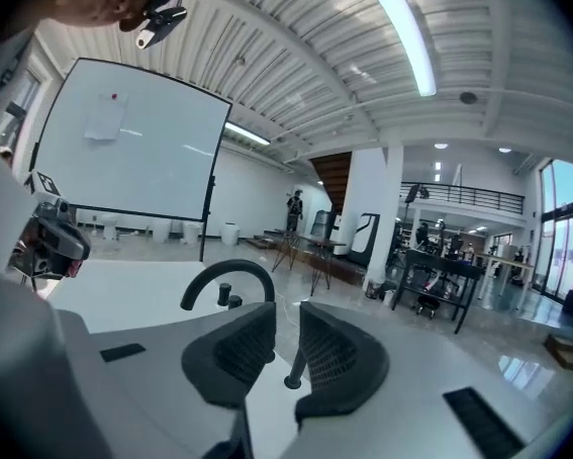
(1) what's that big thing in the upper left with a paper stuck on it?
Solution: a whiteboard
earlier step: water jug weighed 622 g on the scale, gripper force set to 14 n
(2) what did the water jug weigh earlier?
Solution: the water jug weighed 622 g.
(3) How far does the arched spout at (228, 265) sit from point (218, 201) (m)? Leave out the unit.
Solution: 4.36
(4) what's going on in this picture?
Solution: a gripper with black ribbed fingers is held over a white counter with a curved black faucet, in a big bright room with a whiteboard and robots or equipment in the background.
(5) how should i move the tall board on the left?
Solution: hold its frame and go slowly
